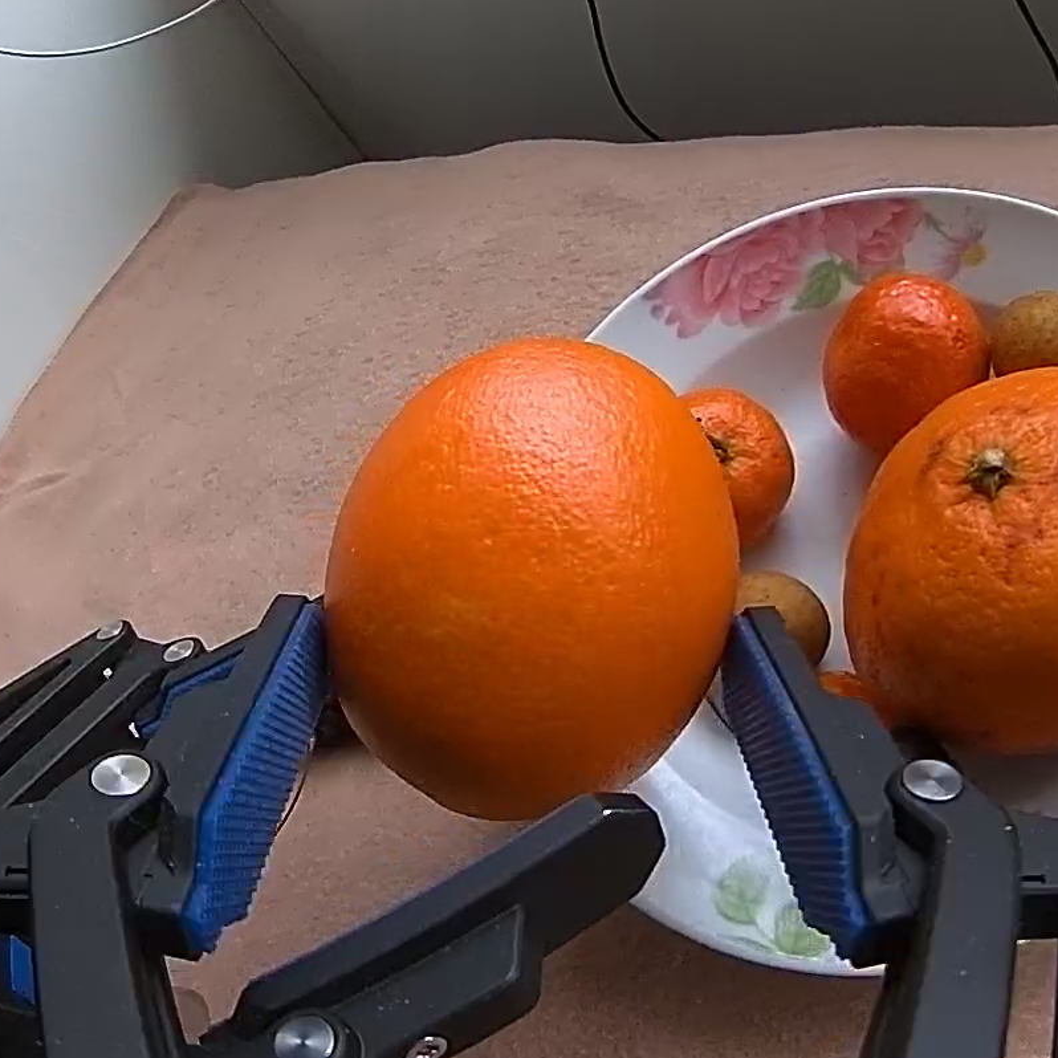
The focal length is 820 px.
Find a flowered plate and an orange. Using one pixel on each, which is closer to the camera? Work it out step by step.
Flowered plate: pixel (749, 304), depth ≈ 20.5 cm
Orange: pixel (536, 544), depth ≈ 9.9 cm
Compare the depths: 9.9 < 20.5
Closer: orange
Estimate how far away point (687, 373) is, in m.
0.207
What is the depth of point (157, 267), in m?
0.456
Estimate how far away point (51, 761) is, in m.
0.117
